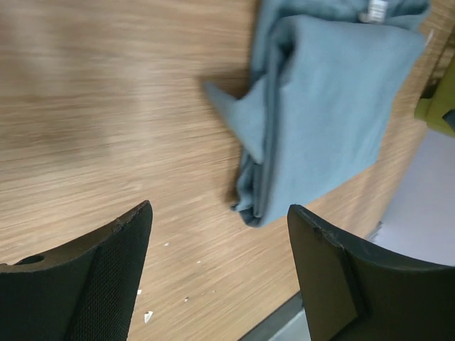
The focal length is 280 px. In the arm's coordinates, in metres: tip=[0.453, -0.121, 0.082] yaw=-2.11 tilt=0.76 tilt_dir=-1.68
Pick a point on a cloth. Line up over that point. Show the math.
Cloth: pixel (329, 71)
Spot straight below the gripper: (157, 156)
Offset right in the image: about 0.132 m
Offset up in the image: about 0.044 m
Image right, in the arm's axes = (cos(yaw), sin(yaw)) = (cos(-2.11), sin(-2.11)) = (-0.513, -0.858)
Image up, in the arm's axes = (-sin(yaw), cos(yaw)) = (0.858, -0.513)
Move = offset right * image right + offset up * image up = 0.132 * (-0.513, -0.858) + 0.044 * (0.858, -0.513) = (-0.030, -0.136) m
Goal = tip + move = (0.453, -0.121) + (-0.030, -0.136) = (0.423, -0.257) m
Distance to move = sqrt((-0.030)^2 + (-0.136)^2) = 0.139 m
Lined up before the move (within 0.02 m)? 0.139 >= 0.02, so no
